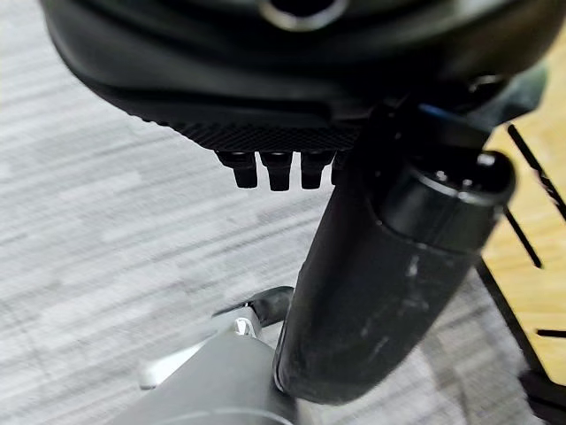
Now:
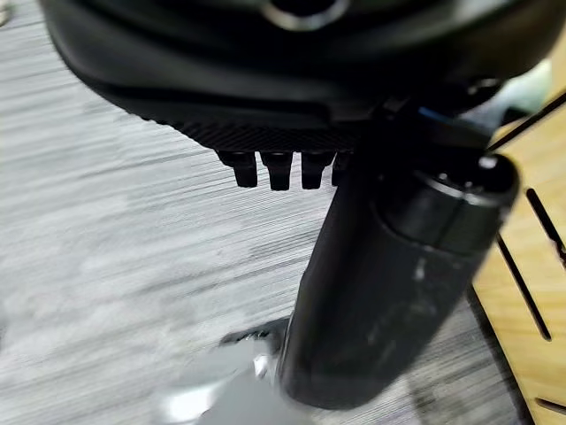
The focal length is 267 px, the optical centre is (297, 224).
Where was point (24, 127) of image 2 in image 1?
[38, 116]
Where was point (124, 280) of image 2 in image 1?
[142, 248]
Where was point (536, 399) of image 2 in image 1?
[537, 331]
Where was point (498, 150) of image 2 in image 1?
hidden
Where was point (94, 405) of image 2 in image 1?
[121, 361]
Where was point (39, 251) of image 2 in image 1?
[61, 225]
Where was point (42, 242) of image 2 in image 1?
[63, 217]
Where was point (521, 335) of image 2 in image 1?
[515, 270]
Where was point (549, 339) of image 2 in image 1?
[541, 266]
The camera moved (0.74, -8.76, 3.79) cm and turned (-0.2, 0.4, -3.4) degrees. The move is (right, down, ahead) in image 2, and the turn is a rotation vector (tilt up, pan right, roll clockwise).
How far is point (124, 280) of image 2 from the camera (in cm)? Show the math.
In image 1: (142, 248)
Lens distortion: small
Without the rotation = (142, 248) rotated by (0.2, -0.4, 3.4) degrees = (138, 238)
Disparity in y = 238 - 280 = -42 px
Pixels from centre = 238 - 224 = 14 px
Depth = (focal length * move down - pixels from centre * move ahead) / disparity = (267 * (-8.76) - 14 * 3.79) / (-42) = (-2338.92 - 53.06) / (-42) = -2391.98 / (-42) = 57.0 cm
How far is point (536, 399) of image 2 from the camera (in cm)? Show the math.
In image 1: (537, 331)
Lens distortion: small
Without the rotation = (537, 331) rotated by (0.2, -0.4, 3.4) degrees = (527, 343)
Disparity in y = 343 - 399 = -56 px
Pixels from centre = 343 - 224 = 119 px
Depth = (focal length * move down - pixels from centre * move ahead) / disparity = (267 * (-8.76) - 119 * 3.79) / (-56) = (-2338.92 - 451.01) / (-56) = -2789.93 / (-56) = 49.8 cm
